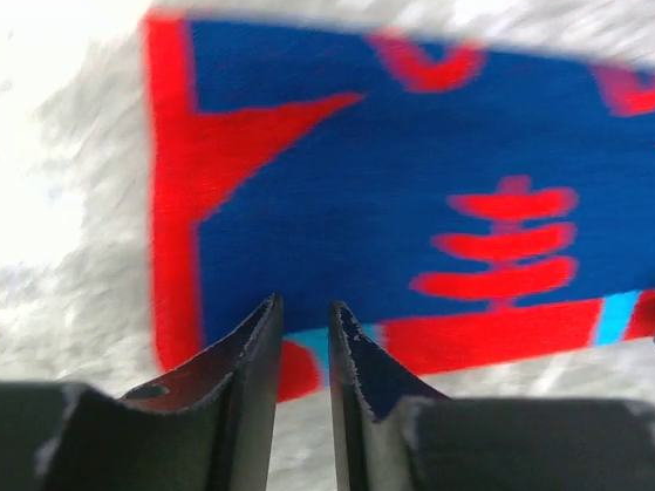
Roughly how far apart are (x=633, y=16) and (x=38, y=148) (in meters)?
0.227

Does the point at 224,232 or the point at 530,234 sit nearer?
the point at 224,232

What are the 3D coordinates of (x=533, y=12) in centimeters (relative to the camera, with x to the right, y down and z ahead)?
(7.8, -8.8, 17.3)

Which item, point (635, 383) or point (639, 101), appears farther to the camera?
point (635, 383)

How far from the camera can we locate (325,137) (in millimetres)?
156

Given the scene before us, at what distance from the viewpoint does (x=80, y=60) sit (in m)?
0.131

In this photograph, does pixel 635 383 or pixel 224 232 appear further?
pixel 635 383

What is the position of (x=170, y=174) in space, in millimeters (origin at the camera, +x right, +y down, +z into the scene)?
(-50, -23, 146)

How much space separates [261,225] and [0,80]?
0.277ft

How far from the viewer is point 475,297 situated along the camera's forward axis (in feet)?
0.631

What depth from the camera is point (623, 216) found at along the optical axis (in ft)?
0.668

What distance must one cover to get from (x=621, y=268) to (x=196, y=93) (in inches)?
7.82

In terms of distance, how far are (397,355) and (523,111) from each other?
0.108m

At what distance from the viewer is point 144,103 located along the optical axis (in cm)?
14.0

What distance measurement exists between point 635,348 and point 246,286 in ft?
0.775

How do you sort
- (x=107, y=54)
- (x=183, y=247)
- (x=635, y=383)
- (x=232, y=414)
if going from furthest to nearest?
(x=635, y=383), (x=183, y=247), (x=107, y=54), (x=232, y=414)

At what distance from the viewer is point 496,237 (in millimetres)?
187

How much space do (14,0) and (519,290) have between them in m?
0.202

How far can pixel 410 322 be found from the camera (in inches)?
7.31

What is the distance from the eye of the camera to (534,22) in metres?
0.175

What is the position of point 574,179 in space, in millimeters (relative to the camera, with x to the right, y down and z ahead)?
(103, -27, 192)

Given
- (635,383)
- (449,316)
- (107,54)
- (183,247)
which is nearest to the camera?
(107,54)

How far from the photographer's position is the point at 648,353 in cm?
27.0
